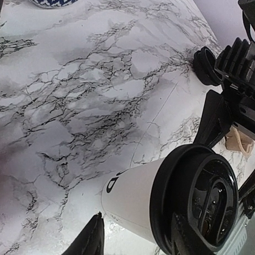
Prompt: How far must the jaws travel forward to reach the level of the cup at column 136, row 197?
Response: 2.8 centimeters

